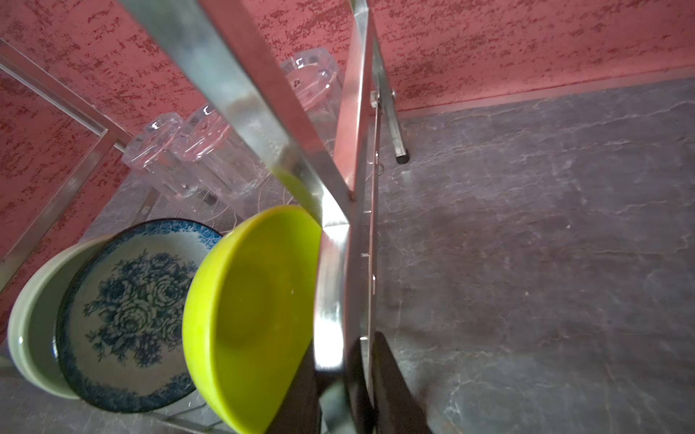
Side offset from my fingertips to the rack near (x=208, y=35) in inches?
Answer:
left: 0.9 in
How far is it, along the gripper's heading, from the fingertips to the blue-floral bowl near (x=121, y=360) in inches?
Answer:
1.8 in
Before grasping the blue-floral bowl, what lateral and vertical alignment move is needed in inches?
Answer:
left: 5.9 in; down: 2.9 in
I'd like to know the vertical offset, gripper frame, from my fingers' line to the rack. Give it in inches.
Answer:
up: 3.7 in
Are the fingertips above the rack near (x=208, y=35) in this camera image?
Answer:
no
